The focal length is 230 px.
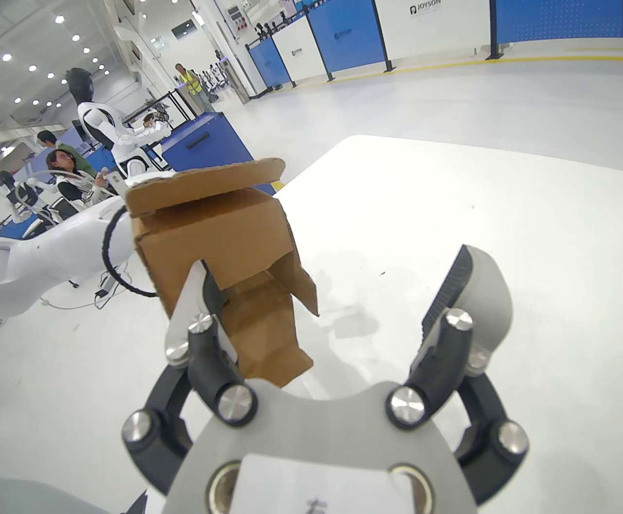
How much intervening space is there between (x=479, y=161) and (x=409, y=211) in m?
0.195

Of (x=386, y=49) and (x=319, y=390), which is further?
(x=386, y=49)

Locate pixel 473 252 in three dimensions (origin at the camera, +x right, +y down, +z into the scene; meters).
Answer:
(0.060, 0.005, 0.087)

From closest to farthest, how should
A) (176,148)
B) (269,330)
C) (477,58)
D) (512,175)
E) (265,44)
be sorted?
(269,330)
(512,175)
(176,148)
(477,58)
(265,44)

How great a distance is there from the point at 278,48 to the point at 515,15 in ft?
12.962

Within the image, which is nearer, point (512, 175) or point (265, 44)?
point (512, 175)

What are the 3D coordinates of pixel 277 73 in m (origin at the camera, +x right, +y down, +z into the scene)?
(-0.777, -3.561, 4.909)

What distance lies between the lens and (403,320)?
334 millimetres

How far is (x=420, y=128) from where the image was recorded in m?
2.003

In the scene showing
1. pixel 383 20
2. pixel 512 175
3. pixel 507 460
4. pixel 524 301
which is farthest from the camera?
pixel 383 20

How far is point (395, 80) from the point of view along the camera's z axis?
306.1cm

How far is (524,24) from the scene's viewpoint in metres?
2.078

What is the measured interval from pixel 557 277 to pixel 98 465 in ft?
6.688

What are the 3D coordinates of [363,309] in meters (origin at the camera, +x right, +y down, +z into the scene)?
(0.079, 0.110, 0.370)

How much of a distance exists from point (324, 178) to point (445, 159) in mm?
311

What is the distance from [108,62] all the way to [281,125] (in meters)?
4.682

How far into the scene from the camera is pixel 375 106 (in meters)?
2.686

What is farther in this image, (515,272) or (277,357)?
(515,272)

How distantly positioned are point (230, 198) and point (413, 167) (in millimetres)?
535

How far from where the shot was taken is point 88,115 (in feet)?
5.111

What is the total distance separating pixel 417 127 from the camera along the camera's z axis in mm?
2044

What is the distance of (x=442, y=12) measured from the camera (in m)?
2.523

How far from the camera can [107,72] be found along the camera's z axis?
473.4 cm
